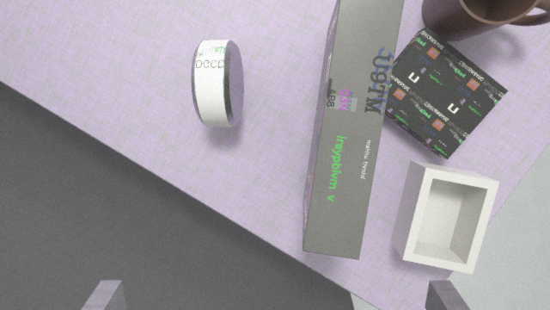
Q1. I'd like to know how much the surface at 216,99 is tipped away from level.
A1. about 22 degrees

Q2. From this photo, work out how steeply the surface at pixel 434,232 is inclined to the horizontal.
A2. about 0 degrees

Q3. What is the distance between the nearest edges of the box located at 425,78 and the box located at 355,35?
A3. about 0.3 inches

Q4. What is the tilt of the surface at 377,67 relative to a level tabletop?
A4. about 0 degrees

